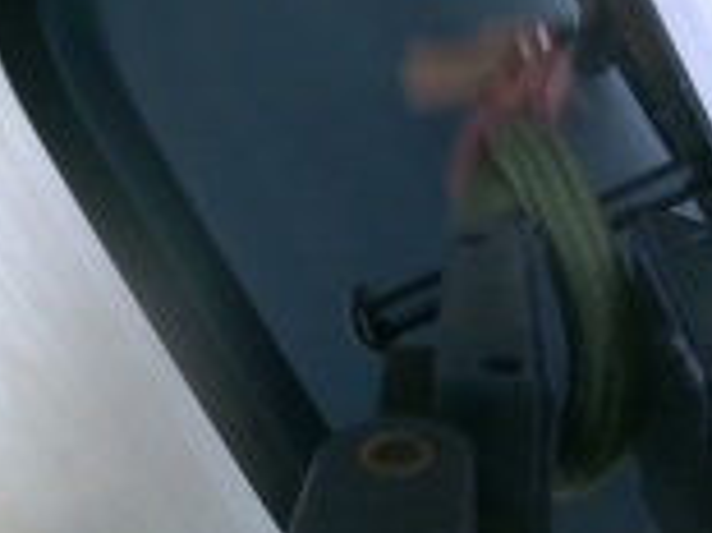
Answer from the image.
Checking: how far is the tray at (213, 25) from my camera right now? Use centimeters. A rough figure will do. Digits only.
30
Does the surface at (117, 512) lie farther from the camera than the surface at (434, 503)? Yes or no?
Yes
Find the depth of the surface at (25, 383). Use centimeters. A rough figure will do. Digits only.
33
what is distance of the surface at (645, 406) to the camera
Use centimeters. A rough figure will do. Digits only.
9
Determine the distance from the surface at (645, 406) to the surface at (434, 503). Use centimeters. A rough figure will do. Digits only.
4
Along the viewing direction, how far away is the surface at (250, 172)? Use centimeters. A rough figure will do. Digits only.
31
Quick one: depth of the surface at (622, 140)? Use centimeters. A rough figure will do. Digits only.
28
